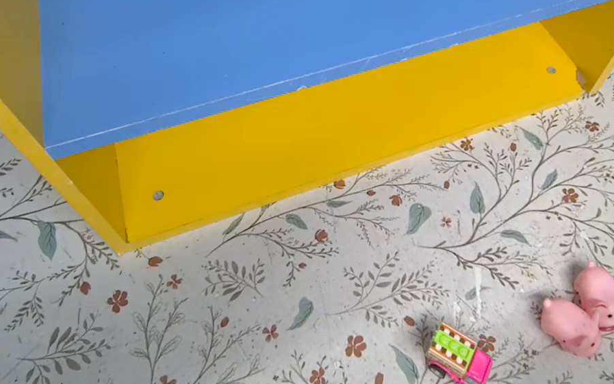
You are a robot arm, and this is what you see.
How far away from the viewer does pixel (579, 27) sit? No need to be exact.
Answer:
46 cm
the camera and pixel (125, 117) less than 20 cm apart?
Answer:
no
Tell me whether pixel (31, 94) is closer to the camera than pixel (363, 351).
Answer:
yes
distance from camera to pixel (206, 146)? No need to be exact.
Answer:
45 cm
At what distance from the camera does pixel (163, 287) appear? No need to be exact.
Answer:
40 cm
